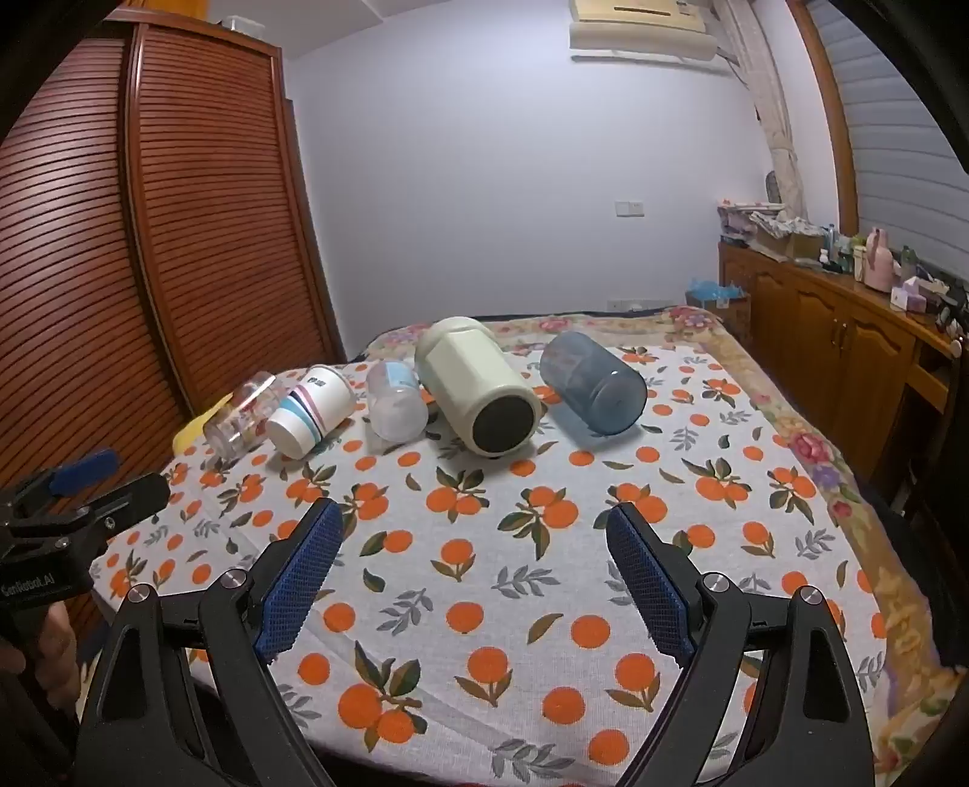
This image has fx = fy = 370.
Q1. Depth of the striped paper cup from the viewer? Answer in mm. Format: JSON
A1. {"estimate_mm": 336}

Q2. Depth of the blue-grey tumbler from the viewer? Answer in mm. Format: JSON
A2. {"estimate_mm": 295}

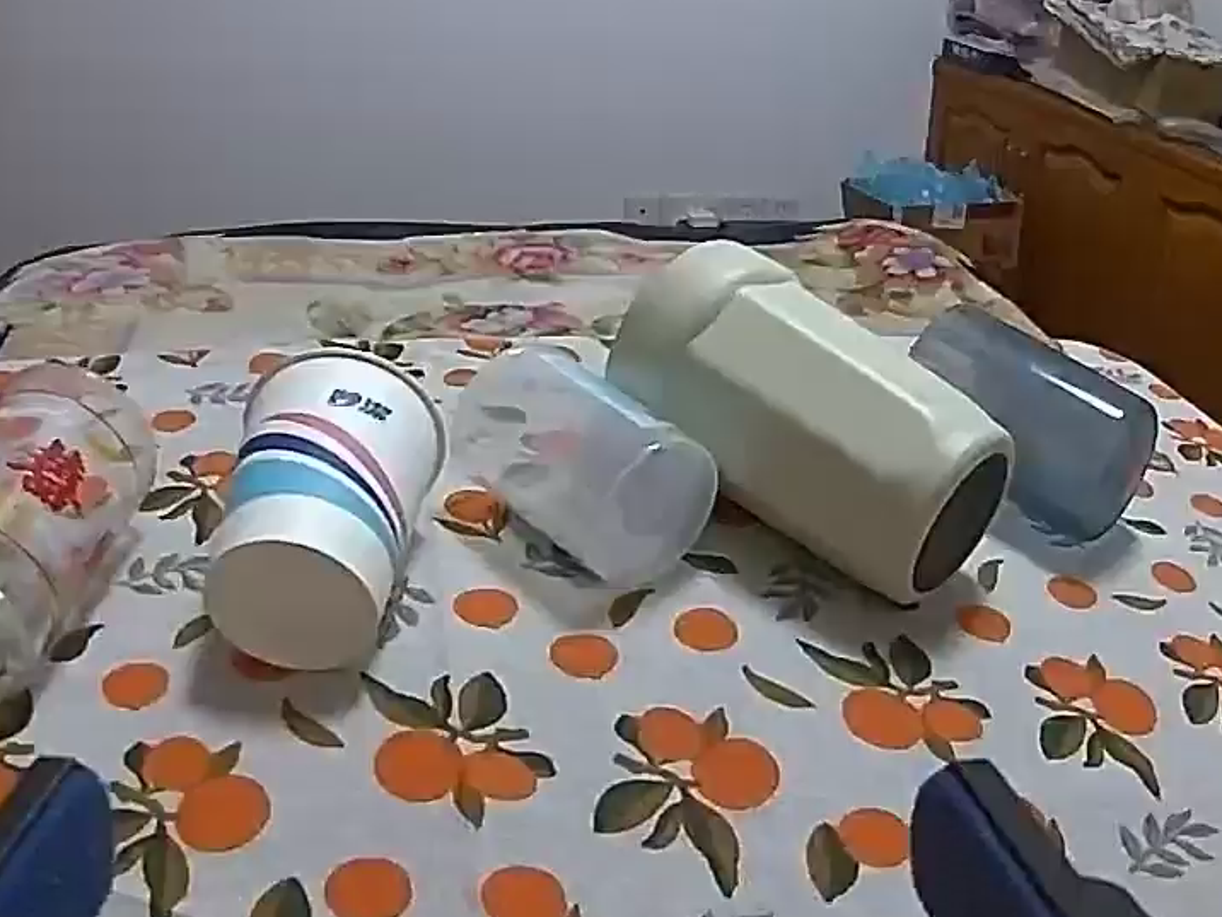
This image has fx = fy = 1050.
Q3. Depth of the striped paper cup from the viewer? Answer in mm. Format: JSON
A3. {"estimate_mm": 286}

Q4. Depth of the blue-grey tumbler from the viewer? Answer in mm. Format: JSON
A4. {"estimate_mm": 370}

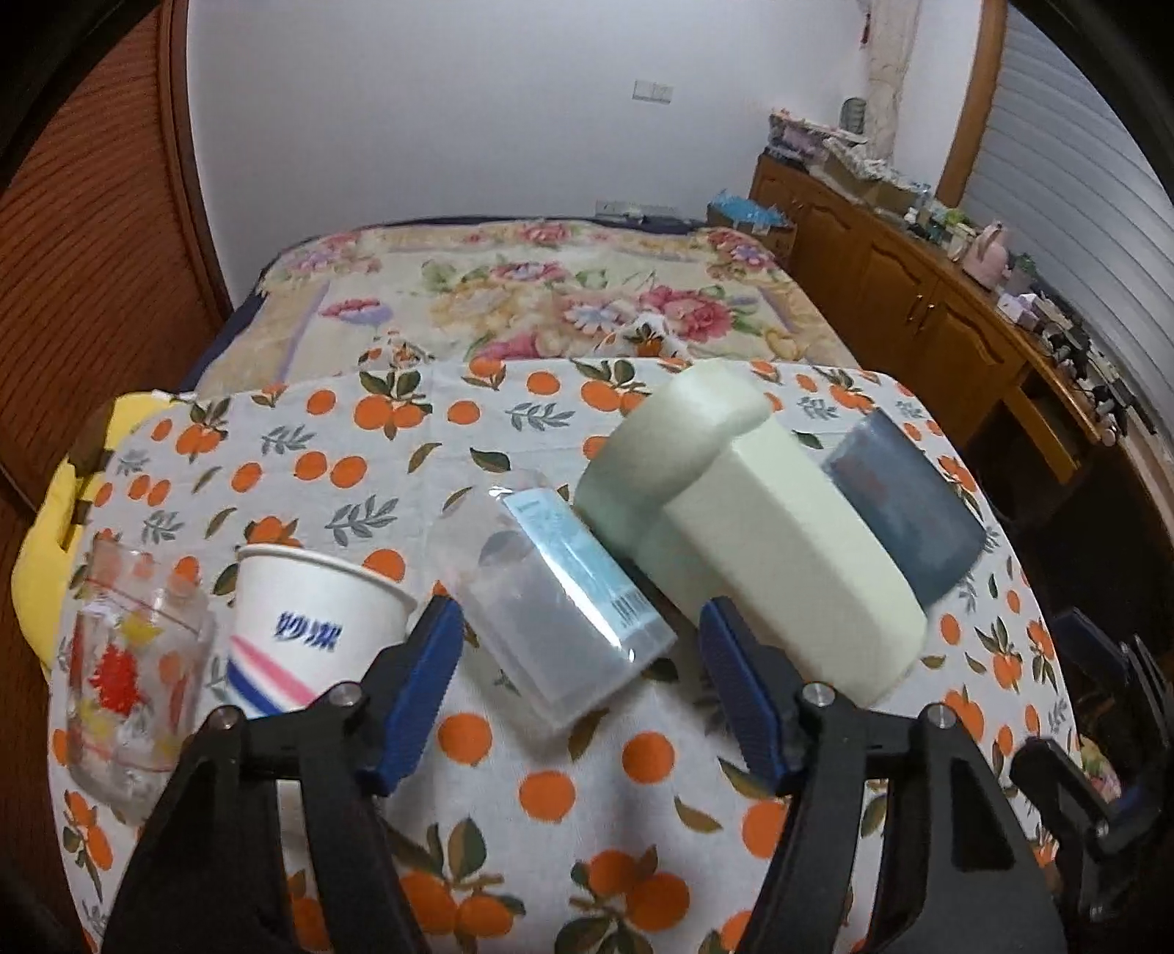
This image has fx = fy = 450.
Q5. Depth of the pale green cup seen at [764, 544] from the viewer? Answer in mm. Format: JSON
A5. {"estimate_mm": 133}

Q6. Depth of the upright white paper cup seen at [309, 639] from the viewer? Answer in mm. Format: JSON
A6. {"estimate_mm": 105}

